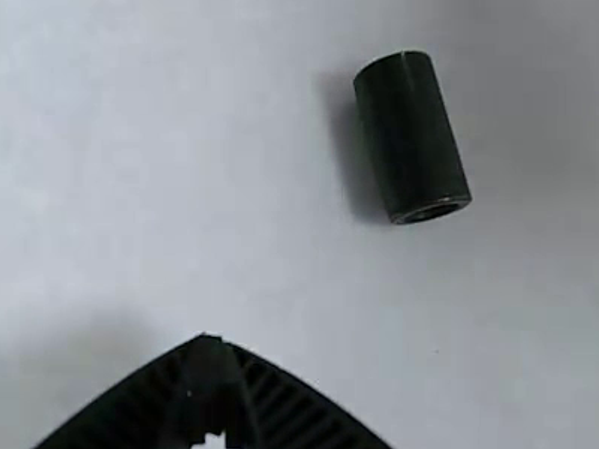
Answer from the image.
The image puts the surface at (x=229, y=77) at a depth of 0.166 m.
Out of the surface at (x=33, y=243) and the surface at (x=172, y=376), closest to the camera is the surface at (x=172, y=376).
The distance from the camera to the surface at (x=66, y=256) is 0.155 m.
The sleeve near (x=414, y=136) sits 0.147 m from the camera.
